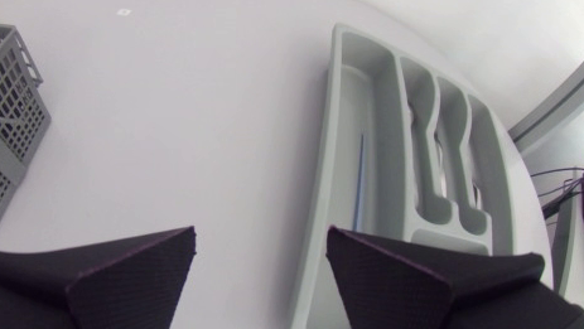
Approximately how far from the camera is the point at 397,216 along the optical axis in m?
0.242

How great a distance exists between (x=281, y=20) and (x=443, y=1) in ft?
1.284

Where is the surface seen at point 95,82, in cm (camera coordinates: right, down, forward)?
(-21.1, -8.9, 24.8)

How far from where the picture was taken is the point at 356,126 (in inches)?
12.90

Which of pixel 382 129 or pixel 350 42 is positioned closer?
pixel 382 129

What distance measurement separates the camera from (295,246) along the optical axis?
0.239m

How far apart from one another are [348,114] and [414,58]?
13.4 centimetres

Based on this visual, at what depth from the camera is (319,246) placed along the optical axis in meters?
0.201

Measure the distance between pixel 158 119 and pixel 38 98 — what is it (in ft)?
0.407

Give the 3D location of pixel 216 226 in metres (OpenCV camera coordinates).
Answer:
(-0.061, 0.051, 0.225)

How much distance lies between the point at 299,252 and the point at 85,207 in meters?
0.188

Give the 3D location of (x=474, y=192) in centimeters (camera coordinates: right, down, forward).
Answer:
(25.9, 3.9, 34.4)

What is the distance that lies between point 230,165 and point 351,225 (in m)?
0.126

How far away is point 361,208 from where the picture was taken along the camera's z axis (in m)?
0.276

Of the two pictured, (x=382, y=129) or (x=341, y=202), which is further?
(x=382, y=129)

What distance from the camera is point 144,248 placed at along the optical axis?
6.9 cm

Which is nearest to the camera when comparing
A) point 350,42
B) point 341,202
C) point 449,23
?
point 341,202

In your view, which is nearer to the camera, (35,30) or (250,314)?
(250,314)

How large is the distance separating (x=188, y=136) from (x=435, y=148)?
0.305 meters

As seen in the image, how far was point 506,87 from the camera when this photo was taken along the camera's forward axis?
25.21 inches

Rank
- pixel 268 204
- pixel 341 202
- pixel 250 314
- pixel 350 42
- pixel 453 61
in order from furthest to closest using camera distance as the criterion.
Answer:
pixel 453 61, pixel 350 42, pixel 341 202, pixel 268 204, pixel 250 314

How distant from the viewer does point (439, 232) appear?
9.42 inches

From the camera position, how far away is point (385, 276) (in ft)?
0.231
